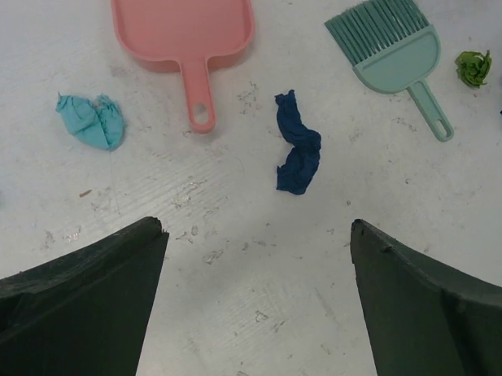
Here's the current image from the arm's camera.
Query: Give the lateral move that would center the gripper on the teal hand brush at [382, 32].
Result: Right by 140 mm.
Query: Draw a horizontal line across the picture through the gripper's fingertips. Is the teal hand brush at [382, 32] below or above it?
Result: Above.
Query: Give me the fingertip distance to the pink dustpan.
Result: 308 mm.
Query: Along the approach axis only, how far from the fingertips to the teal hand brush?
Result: 327 mm.
